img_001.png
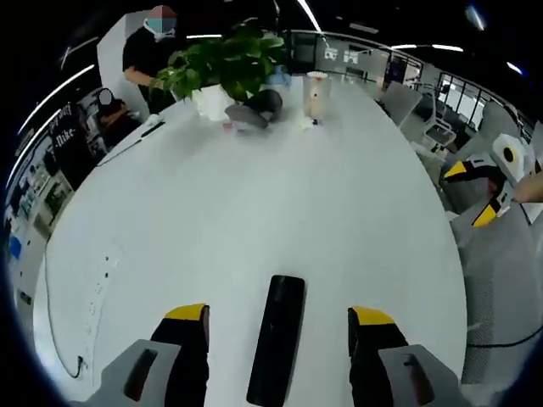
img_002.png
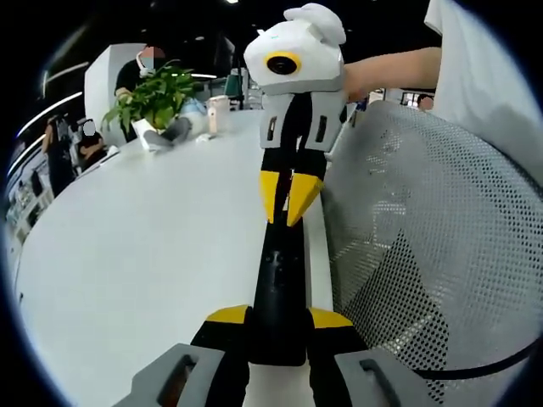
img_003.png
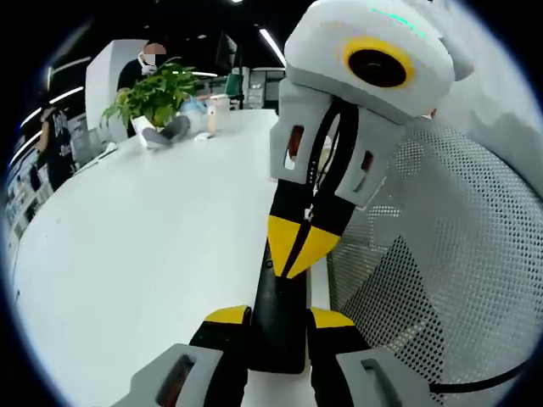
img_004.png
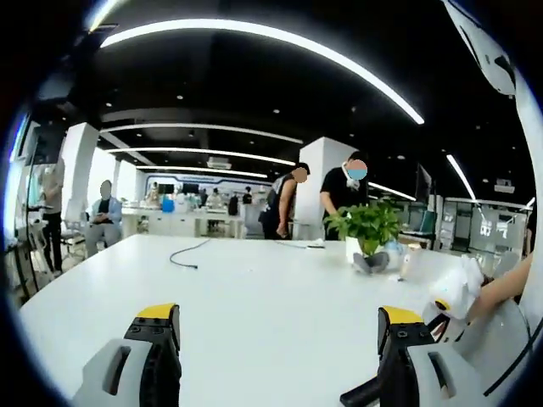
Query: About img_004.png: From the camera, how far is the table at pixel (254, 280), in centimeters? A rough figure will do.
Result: 55 cm
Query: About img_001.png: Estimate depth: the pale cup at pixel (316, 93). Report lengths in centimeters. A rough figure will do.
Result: 39 cm
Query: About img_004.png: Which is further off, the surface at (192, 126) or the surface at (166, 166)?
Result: the surface at (166, 166)
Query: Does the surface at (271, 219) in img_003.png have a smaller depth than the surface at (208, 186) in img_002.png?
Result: yes
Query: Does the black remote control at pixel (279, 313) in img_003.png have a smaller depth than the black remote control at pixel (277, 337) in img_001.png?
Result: yes
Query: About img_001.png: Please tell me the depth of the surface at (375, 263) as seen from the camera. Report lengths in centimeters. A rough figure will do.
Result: 21 cm
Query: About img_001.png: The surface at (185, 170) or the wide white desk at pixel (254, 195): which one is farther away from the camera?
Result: the surface at (185, 170)
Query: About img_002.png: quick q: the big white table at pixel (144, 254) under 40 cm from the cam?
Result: yes
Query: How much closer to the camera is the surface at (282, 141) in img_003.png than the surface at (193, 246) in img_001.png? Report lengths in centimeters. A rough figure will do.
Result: 13 cm
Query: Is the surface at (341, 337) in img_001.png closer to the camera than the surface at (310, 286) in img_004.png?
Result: yes
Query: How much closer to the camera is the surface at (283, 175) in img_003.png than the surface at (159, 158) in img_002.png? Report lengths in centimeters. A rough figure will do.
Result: 31 cm
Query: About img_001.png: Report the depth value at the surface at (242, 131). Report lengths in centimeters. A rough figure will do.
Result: 42 cm
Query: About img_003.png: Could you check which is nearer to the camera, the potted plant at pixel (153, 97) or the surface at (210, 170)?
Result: the surface at (210, 170)
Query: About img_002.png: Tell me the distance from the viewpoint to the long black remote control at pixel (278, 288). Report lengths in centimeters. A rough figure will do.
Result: 13 cm
